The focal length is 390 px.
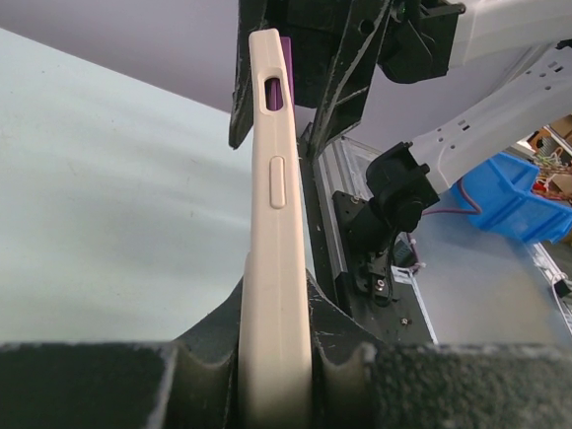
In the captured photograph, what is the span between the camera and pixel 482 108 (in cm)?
44.2

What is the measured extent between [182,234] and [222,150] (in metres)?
0.195

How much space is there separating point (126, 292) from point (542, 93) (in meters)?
0.463

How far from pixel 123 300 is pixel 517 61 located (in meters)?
0.788

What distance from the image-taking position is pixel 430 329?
0.500 metres

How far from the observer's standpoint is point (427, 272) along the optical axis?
59.3cm

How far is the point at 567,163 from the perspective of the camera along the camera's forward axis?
344.1 cm

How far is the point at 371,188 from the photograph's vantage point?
50.9 centimetres

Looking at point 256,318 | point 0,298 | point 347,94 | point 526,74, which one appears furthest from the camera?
point 526,74

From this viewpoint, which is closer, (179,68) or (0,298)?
(0,298)

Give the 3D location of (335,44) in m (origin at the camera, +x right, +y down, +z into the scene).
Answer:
(0.031, -0.107, 0.246)

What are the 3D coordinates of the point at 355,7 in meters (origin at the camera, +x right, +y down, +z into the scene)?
(0.038, -0.114, 0.214)

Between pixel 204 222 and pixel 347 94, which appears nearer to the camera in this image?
pixel 347 94

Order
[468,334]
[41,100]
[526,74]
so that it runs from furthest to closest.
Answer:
[468,334] > [41,100] > [526,74]

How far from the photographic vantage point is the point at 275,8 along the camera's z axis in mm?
236

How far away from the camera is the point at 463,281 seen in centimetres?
61.9

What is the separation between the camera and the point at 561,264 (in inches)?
117.02

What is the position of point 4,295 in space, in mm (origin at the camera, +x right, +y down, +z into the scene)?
(-225, 65, 301)

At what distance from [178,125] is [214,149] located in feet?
0.215

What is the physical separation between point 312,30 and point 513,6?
0.669ft

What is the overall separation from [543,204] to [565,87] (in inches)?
16.60

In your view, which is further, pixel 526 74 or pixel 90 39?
pixel 90 39

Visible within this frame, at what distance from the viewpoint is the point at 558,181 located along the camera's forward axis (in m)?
3.377
